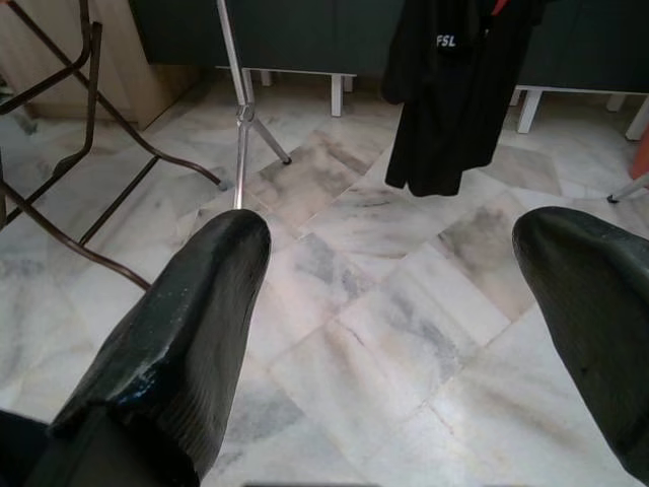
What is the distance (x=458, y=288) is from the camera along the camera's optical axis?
0.96 m

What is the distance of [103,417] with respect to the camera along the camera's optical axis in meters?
0.06

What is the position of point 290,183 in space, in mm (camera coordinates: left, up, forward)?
(107, 166, 1272)

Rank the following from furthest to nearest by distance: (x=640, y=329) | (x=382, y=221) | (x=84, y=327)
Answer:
(x=382, y=221) > (x=84, y=327) > (x=640, y=329)

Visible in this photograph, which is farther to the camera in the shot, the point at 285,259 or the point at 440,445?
the point at 285,259

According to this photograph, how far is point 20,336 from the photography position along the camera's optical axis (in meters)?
0.89

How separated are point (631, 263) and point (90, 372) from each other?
8.8 centimetres

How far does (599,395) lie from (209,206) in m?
1.19

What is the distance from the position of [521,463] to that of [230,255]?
80.8cm

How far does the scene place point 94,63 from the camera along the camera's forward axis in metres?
1.00

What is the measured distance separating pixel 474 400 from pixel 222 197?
0.86 m

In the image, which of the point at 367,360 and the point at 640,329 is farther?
the point at 367,360

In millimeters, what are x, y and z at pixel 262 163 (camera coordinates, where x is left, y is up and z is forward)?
(207, 240, 1349)

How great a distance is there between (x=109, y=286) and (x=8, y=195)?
0.926 ft

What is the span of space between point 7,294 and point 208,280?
1168 mm

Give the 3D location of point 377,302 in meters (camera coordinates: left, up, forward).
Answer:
(-0.122, -0.152, 0.938)

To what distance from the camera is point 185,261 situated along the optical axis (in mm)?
73

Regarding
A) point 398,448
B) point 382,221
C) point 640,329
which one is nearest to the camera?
point 640,329

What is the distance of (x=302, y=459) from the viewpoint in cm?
70.7

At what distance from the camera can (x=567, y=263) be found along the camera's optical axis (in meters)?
0.08

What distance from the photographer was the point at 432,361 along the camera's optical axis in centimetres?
83.2

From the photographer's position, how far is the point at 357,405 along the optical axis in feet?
2.54
